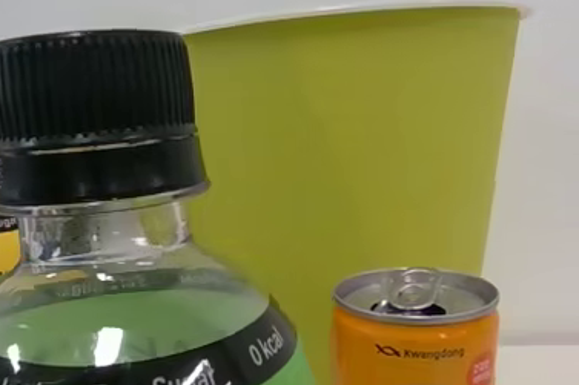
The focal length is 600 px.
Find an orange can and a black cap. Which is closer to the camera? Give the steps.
Orange can: pixel (403, 359), depth ~ 18.0 cm
Black cap: pixel (79, 117), depth ~ 7.4 cm
Comparison: 7.4 < 18.0
Closer: black cap
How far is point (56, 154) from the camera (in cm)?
7.5
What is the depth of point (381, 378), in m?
0.184
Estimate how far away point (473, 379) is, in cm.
18.1
